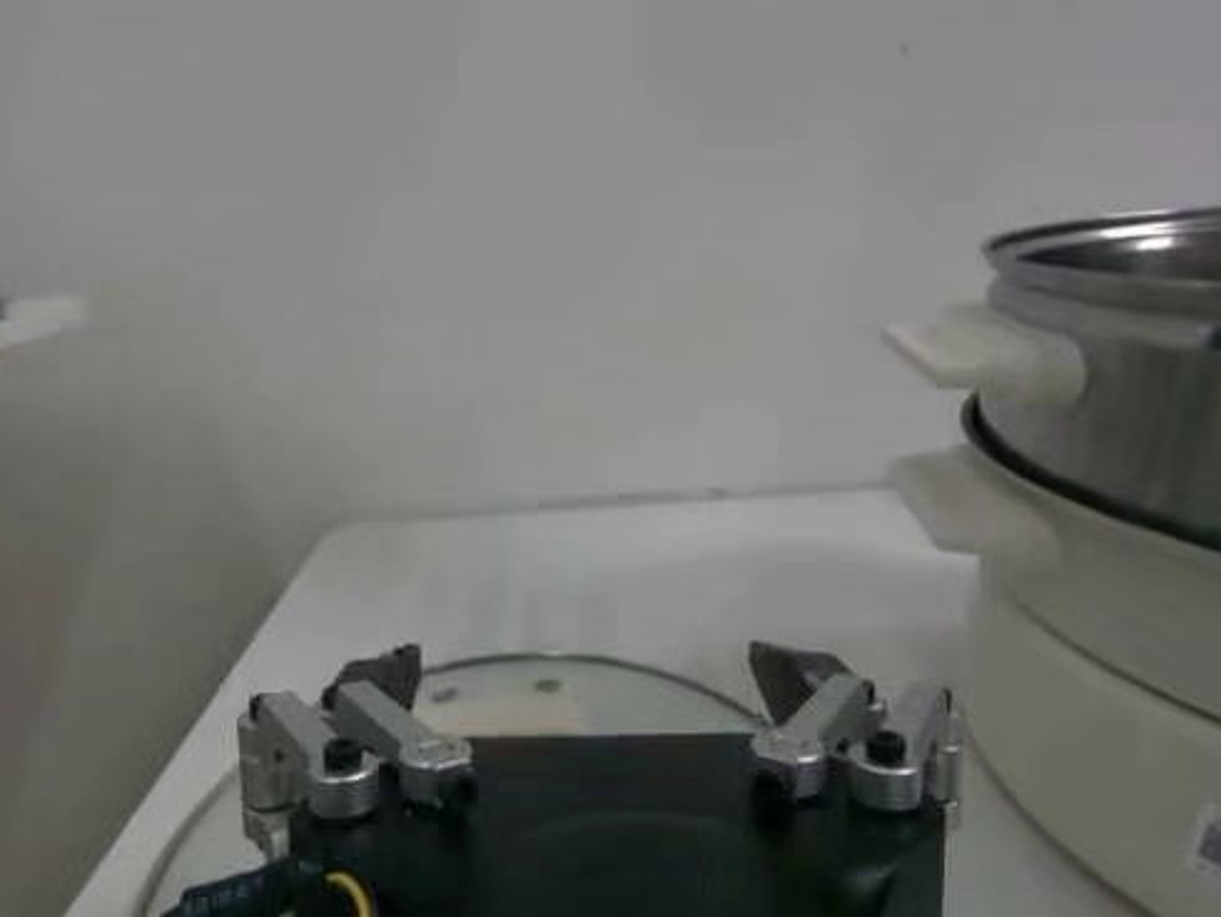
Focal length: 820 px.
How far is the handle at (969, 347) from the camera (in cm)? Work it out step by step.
Actual span: about 7.1 cm
Endpoints: (883, 334), (1084, 366)
Span in the image = sqrt((1084 - 883)^2 + (366 - 334)^2) = 204 px
Distance from the camera = focal length * actual span / span in the image = 820 * 7.1 / 204 = 28.5 cm
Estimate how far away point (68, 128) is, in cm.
58.7
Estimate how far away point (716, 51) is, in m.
0.562
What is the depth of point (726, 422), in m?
0.655
